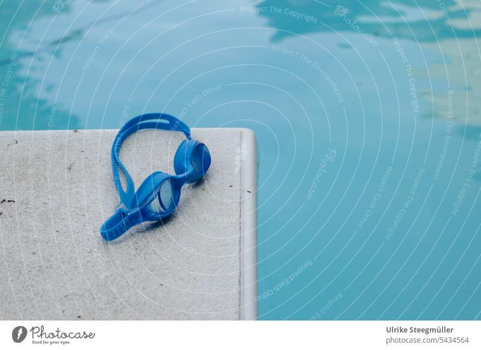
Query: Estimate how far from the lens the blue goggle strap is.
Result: 106.1 cm
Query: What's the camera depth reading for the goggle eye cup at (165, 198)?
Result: 94.9 cm
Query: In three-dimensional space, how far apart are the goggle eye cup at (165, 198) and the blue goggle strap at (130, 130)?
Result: 14.9 cm
